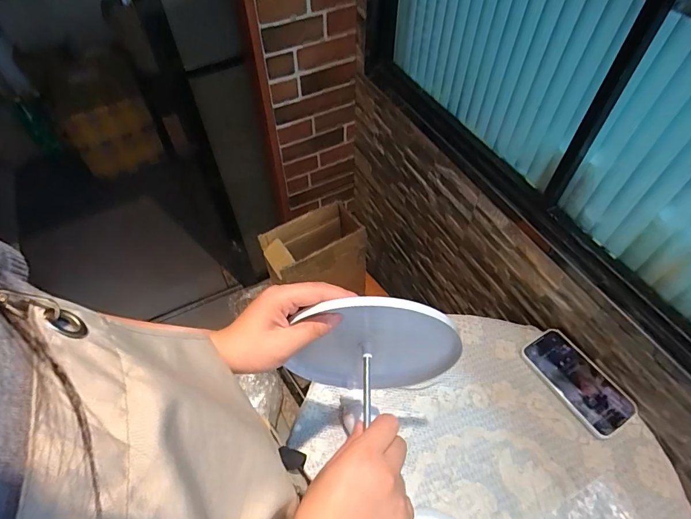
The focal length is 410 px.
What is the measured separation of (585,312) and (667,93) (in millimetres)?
323

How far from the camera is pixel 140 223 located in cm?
201.6

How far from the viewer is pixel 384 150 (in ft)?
3.336

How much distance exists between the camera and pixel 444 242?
3.082 ft

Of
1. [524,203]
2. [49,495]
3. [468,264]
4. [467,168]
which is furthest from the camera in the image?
[468,264]

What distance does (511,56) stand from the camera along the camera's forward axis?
681 millimetres

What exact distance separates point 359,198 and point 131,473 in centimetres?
117.8

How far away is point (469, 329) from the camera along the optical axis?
70.5 cm

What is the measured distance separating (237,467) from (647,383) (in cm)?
60.1

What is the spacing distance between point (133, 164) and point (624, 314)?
2017 millimetres

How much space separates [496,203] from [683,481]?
0.494 m

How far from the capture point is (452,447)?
1.959 feet

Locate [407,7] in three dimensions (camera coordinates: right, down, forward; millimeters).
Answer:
(127, -512, 834)

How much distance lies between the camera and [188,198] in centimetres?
193.4

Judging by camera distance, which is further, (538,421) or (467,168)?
(467,168)

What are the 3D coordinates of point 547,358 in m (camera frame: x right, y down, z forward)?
(0.327, 0.161, 0.665)

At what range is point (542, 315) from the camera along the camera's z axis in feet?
2.427

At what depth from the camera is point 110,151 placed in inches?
75.89

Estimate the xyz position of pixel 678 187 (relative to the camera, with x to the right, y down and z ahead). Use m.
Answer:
(0.410, -0.088, 0.506)

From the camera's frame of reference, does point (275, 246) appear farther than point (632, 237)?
Yes

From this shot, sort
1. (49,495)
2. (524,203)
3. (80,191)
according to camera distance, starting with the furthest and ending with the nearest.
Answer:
(80,191) → (524,203) → (49,495)

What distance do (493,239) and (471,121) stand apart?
0.236 m

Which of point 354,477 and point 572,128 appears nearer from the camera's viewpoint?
point 354,477
